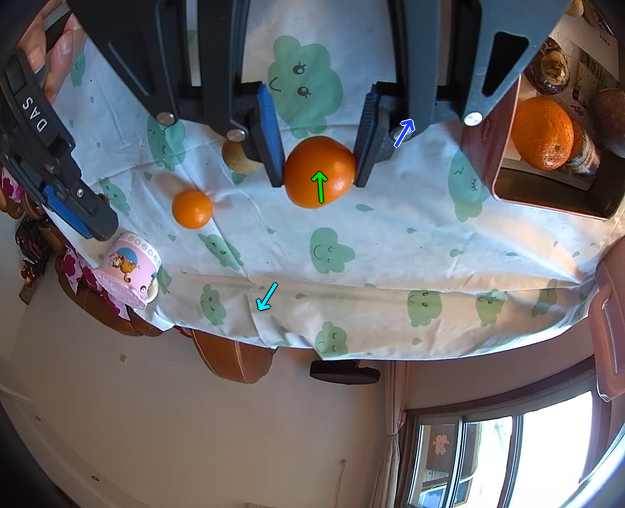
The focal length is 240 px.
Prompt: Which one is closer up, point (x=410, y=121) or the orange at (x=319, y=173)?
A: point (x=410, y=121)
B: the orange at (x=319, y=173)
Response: A

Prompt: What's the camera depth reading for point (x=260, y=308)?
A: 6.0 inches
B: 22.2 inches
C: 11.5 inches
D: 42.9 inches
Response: C

